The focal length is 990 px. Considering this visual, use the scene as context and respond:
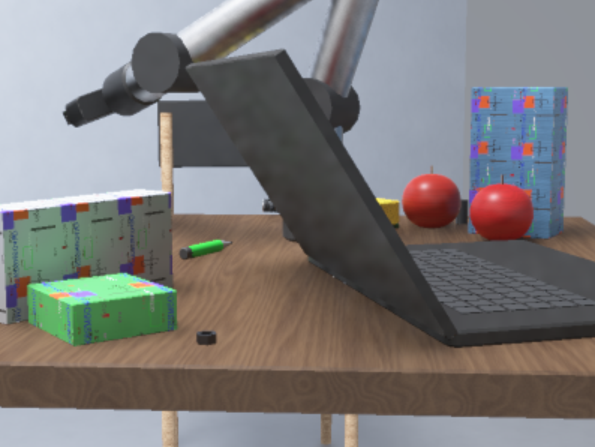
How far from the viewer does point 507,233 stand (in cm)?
107.8

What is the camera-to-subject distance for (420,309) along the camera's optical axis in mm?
666

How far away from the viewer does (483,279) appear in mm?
816

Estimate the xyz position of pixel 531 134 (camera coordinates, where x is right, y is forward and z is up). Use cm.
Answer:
(26.5, 111.8, 10.1)

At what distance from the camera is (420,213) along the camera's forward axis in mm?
1184

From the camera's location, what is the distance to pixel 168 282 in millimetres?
845

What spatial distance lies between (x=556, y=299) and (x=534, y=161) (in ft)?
1.34

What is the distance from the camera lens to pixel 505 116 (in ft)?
3.71

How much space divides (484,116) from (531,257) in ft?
0.86

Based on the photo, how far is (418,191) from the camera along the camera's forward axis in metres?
1.18

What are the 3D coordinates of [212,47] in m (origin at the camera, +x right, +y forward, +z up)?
(-0.092, 1.072, 0.191)

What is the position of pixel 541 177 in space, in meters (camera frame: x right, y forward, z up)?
(0.277, 1.118, 0.052)

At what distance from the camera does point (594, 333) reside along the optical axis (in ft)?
2.21

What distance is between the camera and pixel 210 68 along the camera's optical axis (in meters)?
0.81
